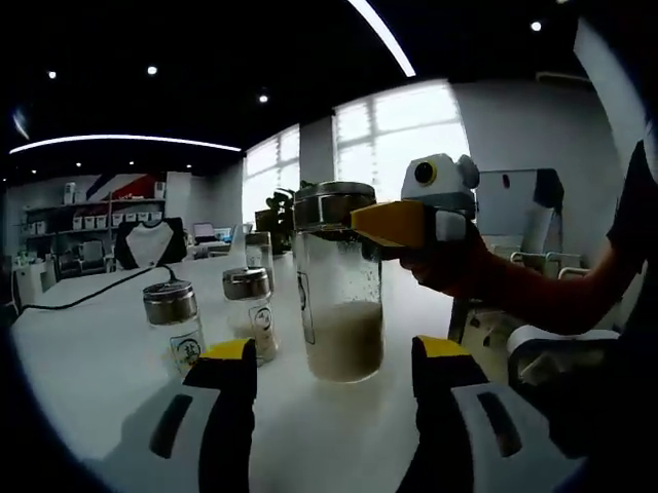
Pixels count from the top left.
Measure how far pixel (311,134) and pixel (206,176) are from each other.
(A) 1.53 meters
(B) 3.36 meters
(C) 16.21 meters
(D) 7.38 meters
(B)
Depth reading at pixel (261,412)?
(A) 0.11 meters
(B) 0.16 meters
(A)
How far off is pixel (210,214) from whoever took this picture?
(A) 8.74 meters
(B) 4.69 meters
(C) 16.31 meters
(B)
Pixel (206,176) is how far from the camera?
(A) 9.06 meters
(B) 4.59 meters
(B)
